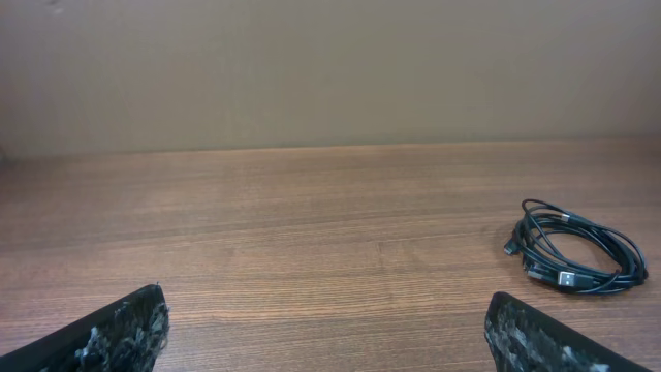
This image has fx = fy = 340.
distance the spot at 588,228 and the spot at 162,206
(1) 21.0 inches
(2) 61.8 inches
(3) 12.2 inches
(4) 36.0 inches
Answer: 1
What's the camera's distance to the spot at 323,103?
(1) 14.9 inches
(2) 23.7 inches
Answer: 2
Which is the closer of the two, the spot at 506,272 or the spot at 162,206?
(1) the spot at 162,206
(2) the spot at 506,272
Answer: 2
